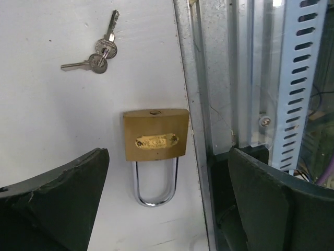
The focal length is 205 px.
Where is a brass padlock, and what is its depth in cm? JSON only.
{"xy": [156, 135], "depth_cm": 17.4}
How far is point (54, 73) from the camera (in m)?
0.154
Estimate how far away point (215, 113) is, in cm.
19.9
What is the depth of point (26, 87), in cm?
15.5
